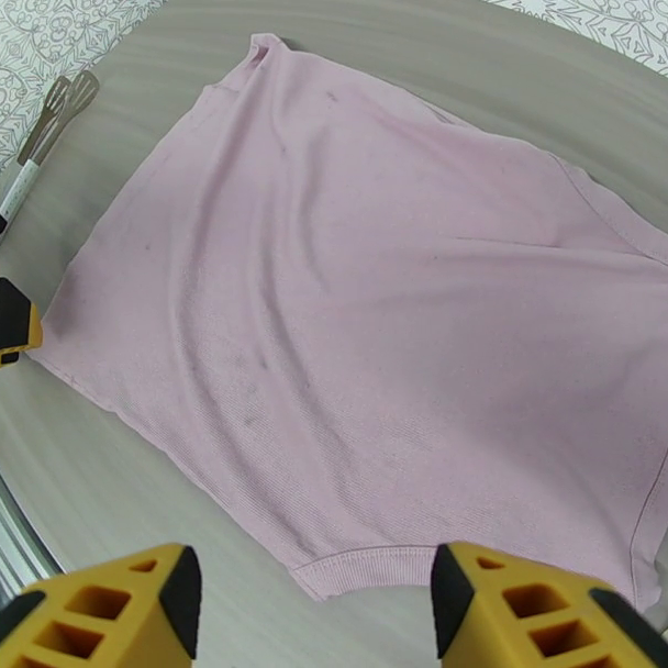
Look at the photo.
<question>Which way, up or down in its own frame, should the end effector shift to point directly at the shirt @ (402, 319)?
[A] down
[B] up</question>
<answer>[A] down</answer>
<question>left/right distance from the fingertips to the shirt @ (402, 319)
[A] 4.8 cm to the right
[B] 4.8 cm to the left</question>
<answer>[A] 4.8 cm to the right</answer>
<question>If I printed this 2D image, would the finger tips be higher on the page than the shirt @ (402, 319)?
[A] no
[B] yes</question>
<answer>[A] no</answer>
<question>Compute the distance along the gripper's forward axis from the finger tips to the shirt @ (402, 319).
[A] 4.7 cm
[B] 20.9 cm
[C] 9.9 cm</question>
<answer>[B] 20.9 cm</answer>
